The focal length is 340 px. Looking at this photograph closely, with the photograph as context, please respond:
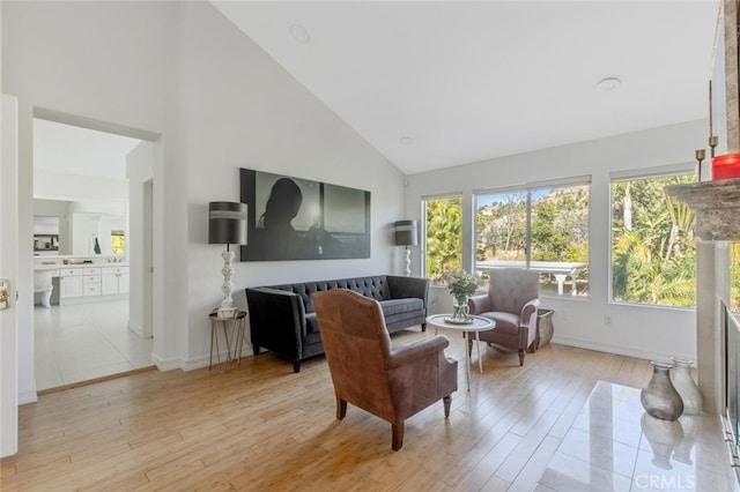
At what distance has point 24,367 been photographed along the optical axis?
2.75 meters

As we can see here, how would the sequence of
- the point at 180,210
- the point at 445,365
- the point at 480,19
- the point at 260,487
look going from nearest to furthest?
the point at 260,487, the point at 445,365, the point at 480,19, the point at 180,210

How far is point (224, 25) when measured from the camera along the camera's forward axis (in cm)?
372

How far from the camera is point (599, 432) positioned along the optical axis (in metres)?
2.10

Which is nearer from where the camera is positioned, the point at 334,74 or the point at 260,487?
the point at 260,487

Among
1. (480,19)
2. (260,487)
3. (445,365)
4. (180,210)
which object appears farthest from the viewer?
(180,210)

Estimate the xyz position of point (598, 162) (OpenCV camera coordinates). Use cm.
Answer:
(282, -103, 416)

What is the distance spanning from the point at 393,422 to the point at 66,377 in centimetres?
325

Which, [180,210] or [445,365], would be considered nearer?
[445,365]

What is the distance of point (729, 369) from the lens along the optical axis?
1.91m

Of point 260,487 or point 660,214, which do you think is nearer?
point 260,487

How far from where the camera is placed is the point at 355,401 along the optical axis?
2334 millimetres

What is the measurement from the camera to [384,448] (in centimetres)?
213

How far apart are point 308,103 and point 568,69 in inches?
121

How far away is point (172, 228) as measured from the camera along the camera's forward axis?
138 inches

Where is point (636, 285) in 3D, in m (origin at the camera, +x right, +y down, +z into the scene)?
(3.13, 0.47, 3.96)

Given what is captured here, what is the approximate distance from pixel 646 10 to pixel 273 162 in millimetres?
3786

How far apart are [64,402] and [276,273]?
222 cm

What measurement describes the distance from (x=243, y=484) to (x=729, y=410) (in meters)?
2.78

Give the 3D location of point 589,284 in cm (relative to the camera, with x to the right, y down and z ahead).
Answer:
(276, 49, 425)

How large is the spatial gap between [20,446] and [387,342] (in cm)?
245

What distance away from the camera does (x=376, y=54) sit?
360 cm

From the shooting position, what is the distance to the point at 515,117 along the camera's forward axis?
4.05 meters
